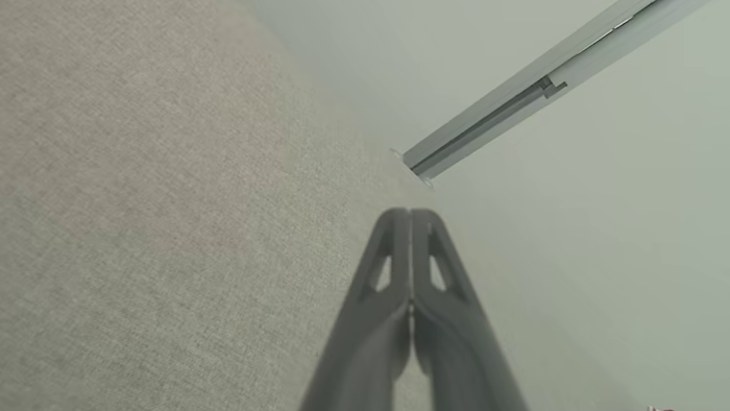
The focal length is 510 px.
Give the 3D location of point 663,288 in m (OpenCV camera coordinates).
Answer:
(0.527, 0.149, 0.883)

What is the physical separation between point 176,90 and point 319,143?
10.6cm

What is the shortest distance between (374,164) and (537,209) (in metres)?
0.515

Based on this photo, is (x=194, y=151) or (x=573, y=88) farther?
(x=573, y=88)

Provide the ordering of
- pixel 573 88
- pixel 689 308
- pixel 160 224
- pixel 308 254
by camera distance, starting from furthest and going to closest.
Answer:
pixel 689 308 > pixel 573 88 > pixel 308 254 > pixel 160 224

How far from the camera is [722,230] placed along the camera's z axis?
0.786m

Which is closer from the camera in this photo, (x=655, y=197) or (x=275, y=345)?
(x=275, y=345)

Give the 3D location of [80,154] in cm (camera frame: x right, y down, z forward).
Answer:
(-11.1, -2.0, 21.2)

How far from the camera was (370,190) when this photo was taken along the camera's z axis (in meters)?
0.374

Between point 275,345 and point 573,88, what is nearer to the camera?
point 275,345

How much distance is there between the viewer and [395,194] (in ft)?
1.332

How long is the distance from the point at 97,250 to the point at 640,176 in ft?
2.530

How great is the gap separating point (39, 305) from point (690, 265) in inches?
36.97

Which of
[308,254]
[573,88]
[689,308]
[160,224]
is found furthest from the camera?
[689,308]

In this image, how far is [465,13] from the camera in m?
0.650

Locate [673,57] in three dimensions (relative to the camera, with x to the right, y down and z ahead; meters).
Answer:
(0.417, -0.198, 0.647)

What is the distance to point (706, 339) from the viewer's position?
935mm

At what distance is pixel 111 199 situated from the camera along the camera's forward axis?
0.695 feet

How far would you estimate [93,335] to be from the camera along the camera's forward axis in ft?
0.599

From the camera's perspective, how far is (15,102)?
0.664 ft

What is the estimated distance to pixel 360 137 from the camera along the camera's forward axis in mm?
416

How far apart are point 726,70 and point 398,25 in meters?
0.450

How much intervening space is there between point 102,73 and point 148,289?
0.106 meters
